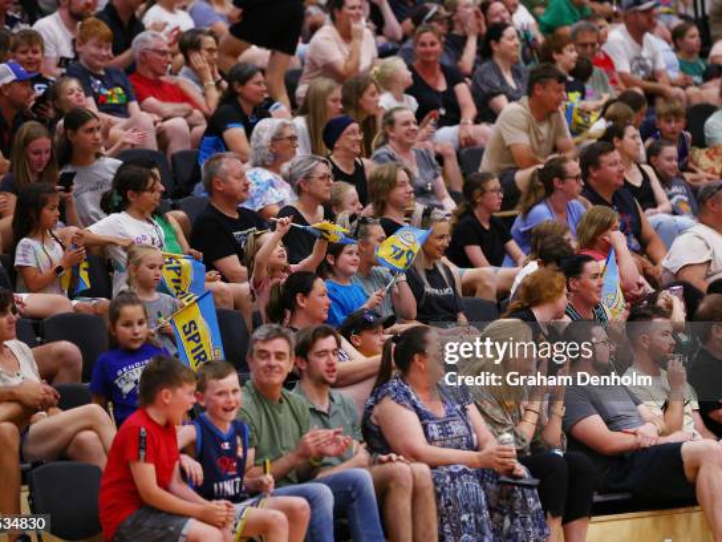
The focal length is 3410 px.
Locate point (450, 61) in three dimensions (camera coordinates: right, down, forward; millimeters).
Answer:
(612, -1429, 23291)

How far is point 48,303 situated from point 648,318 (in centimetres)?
268

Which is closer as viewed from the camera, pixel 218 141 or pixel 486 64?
pixel 218 141

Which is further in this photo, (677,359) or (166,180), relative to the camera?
(166,180)

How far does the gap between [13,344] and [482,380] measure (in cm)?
190

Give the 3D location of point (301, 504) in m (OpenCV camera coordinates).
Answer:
(-0.20, 0.78, 11.47)

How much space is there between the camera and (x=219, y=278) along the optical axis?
1551 centimetres

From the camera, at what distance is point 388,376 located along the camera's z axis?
13132 mm

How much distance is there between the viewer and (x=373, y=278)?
1560 cm

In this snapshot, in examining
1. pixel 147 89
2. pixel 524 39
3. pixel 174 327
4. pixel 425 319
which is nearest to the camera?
pixel 174 327

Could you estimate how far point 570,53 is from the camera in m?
22.5

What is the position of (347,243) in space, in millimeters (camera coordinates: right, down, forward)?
(-61, -120, 15016)

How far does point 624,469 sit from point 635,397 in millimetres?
542

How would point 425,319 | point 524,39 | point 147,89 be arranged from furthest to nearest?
point 524,39, point 147,89, point 425,319

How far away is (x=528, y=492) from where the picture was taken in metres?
12.9

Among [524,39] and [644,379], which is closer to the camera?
[644,379]

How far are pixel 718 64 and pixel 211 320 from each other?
503 inches

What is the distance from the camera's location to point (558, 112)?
66.2 feet

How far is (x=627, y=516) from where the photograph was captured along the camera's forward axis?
45.6 feet

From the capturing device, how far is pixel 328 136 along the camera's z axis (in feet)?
58.9

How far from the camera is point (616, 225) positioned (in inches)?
666

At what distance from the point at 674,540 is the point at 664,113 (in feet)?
25.1

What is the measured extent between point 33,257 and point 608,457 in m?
2.62
